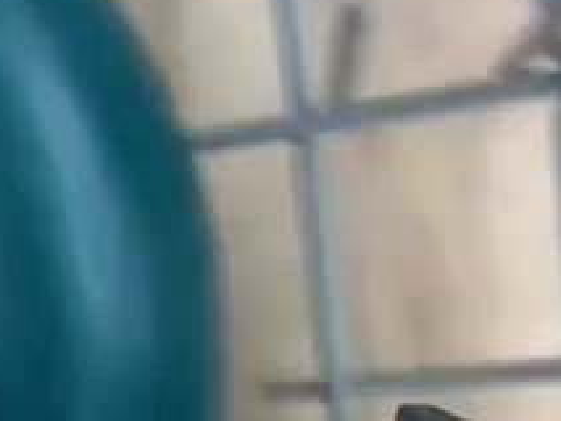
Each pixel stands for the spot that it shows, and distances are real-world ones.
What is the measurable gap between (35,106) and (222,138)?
0.316 ft

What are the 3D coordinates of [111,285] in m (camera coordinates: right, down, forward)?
(-0.021, 0.009, 0.105)

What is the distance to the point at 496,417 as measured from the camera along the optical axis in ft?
0.609

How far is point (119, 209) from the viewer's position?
0.348 feet

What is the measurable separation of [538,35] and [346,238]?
58 millimetres

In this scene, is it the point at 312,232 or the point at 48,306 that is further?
the point at 312,232

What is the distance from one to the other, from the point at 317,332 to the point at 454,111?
0.182 ft

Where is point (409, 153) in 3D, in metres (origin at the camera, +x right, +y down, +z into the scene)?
(0.026, -0.012, 0.197)

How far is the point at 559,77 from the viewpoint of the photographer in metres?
0.198

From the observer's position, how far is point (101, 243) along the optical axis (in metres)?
0.105

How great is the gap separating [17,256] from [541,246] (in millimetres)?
123

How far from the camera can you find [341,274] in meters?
0.192

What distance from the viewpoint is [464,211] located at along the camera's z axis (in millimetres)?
194

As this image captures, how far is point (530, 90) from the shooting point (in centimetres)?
19.8

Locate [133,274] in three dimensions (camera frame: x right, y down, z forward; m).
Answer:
(-0.019, 0.008, 0.107)

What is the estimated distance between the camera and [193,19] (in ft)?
0.670

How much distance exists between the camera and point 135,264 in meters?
0.107

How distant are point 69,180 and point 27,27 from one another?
19mm

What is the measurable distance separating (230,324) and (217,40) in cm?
6.5
